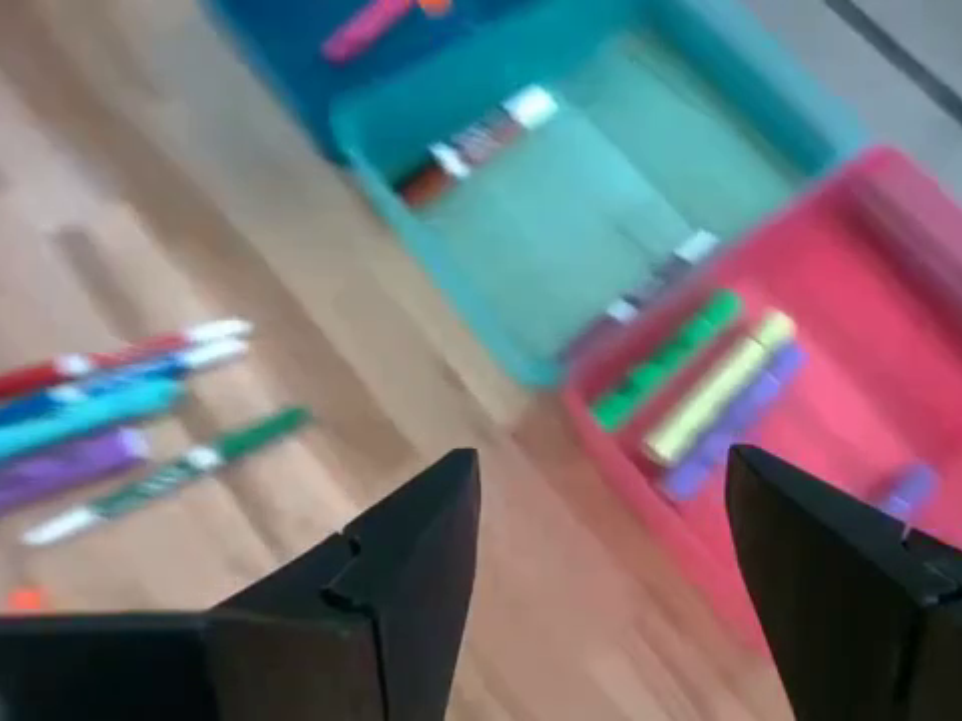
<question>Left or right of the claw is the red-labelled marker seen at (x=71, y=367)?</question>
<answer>Left</answer>
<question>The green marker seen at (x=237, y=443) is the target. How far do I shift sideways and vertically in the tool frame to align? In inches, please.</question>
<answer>Left by 6.7 in, down by 3.9 in</answer>
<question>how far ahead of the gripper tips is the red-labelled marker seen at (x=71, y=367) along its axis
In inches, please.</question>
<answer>8.5 in</answer>
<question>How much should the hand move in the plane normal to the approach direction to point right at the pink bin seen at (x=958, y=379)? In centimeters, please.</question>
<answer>Right by 24.6 cm, down by 9.4 cm</answer>
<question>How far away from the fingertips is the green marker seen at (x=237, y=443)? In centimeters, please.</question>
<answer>27.9 cm</answer>
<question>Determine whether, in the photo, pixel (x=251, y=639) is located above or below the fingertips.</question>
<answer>Below</answer>
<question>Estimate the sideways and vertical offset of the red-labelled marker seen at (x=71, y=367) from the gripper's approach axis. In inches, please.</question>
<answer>Left by 10.1 in, down by 2.5 in</answer>
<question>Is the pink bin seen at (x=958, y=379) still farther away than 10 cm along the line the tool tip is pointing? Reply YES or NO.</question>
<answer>YES</answer>
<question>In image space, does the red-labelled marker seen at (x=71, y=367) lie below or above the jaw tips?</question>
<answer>Above</answer>
